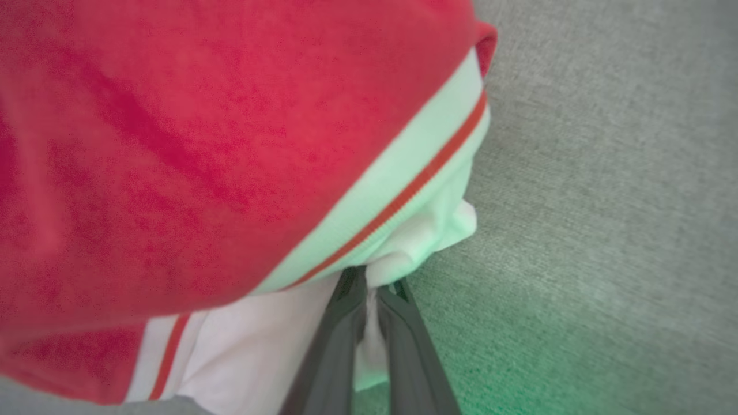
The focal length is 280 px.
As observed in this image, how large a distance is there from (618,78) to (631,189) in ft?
0.151

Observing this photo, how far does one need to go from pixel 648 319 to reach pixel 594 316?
18 mm

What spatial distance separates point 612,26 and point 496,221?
0.101 m

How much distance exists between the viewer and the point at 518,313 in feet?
0.310

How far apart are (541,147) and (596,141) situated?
20 millimetres

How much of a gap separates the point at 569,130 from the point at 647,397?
0.302 ft

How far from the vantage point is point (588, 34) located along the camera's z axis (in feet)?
0.377

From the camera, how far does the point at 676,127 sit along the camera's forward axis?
0.339 feet

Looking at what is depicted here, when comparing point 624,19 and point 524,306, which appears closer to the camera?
point 524,306

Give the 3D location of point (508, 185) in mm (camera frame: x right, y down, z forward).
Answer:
(50, -8, 103)

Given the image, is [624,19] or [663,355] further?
[624,19]

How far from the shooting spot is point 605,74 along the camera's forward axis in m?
0.110

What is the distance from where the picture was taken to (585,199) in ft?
0.327

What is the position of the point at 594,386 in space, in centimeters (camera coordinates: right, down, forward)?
(7.2, 5.7, 8.8)

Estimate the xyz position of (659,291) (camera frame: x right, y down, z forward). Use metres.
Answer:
(0.097, 0.028, 0.092)

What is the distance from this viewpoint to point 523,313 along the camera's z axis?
9.4 centimetres

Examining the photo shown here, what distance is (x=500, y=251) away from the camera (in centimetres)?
9.9

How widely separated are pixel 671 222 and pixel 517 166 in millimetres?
56

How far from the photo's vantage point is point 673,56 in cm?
11.1

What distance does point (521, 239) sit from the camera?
9.9 cm

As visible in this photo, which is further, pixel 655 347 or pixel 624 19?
pixel 624 19
